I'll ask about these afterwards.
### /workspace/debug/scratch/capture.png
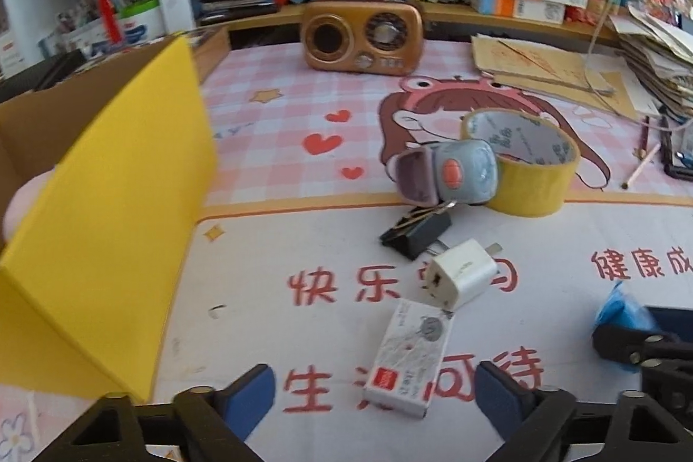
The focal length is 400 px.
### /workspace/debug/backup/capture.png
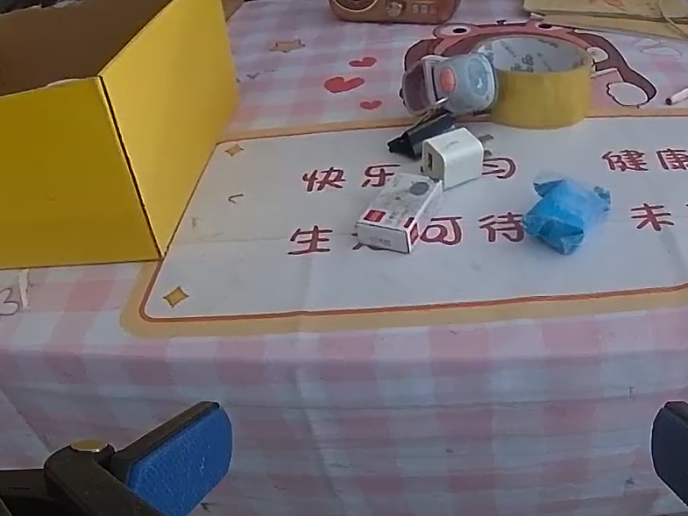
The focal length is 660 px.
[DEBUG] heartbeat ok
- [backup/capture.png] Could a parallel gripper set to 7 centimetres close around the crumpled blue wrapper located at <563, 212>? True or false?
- True.
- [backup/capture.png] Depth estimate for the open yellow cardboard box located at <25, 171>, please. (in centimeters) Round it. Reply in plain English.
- Around 31 centimetres.
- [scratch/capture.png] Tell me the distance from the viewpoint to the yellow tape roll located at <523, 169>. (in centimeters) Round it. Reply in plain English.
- Estimated at 23 centimetres.
